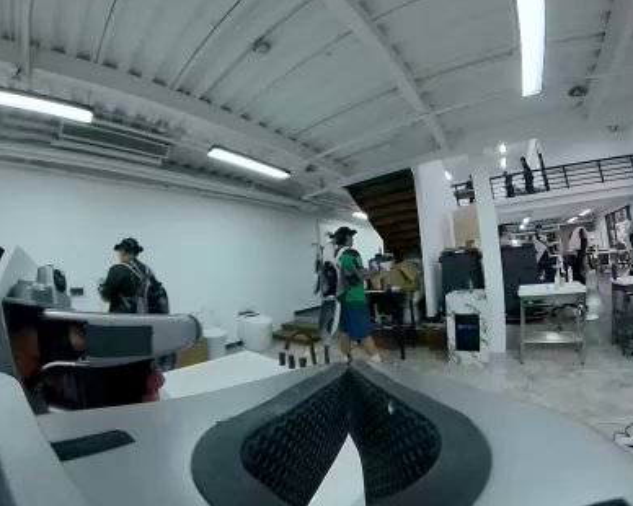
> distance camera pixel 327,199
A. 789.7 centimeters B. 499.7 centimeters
B
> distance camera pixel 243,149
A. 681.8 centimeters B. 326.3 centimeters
B
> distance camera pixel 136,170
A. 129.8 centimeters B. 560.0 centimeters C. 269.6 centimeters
C
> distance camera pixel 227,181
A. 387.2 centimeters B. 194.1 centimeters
A
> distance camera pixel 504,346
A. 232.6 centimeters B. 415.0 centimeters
A
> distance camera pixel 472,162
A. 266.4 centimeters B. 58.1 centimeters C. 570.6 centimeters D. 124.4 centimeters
A
